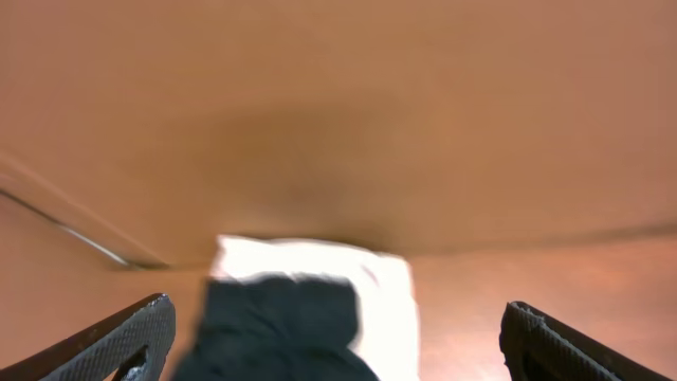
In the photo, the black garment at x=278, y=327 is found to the left of the gripper.
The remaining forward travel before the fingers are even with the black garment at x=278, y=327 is 8.7in.
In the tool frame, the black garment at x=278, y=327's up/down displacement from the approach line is 9.8in down.
